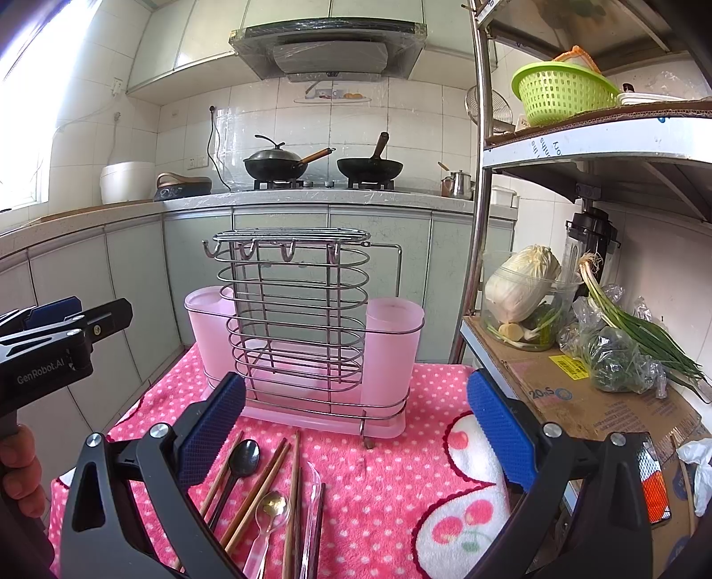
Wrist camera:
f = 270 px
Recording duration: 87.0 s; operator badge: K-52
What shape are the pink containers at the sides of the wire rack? They are tall, round cups, roughly cylindrical.
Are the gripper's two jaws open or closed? Open
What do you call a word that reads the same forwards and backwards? A palindrome
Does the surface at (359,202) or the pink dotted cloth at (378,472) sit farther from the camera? The surface at (359,202)
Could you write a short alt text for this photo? A robot gripper faces a wire utensil rack, spoons and chopsticks on a table in a tiled kitchen.
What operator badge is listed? K-52
